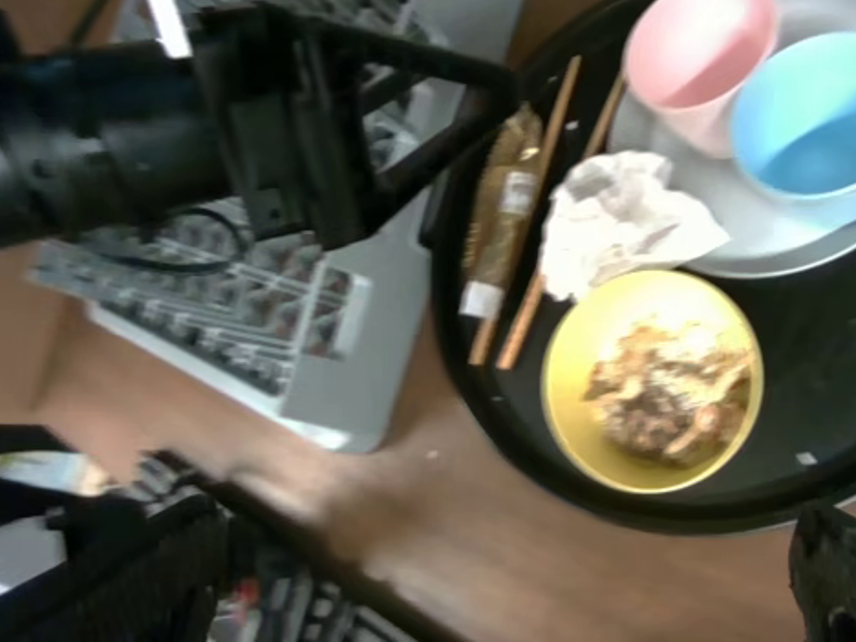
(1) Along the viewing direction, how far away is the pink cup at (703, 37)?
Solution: 12.2 in
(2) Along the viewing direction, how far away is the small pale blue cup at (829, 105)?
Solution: 11.4 in
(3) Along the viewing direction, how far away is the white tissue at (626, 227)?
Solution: 13.3 in
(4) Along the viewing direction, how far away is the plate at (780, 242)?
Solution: 13.4 in
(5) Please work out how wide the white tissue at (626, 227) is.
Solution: 3.6 in
